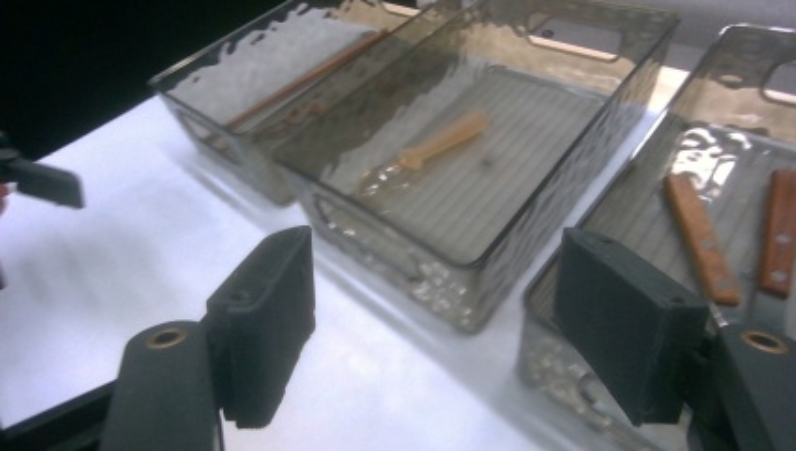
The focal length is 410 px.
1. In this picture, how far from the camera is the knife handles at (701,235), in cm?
24.3cm
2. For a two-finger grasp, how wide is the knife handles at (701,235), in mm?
19mm
